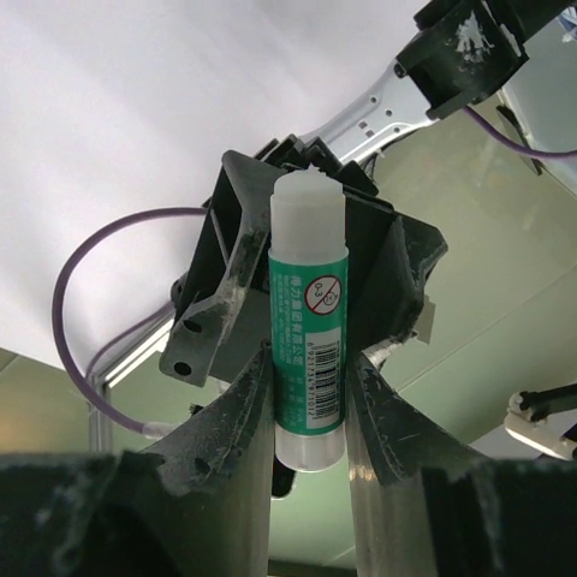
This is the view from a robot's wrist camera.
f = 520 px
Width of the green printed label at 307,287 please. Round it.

2 cm.

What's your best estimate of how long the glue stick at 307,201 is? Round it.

7 cm.

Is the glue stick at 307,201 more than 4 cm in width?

No.

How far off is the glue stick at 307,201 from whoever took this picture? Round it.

11 cm.

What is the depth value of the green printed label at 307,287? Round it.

12 cm.

